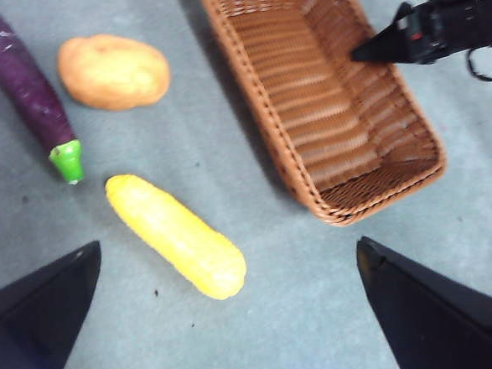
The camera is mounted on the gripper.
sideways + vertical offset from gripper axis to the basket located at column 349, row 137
6in right, 2in down.
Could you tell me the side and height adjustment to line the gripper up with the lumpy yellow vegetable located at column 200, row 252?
1in left, 3in down.
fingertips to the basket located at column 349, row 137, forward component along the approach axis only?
13in.
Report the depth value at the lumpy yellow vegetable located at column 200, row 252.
11in.
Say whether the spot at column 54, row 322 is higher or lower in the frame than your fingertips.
Lower.
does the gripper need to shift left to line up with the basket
Nope.
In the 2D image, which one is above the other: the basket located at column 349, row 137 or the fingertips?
The basket located at column 349, row 137.
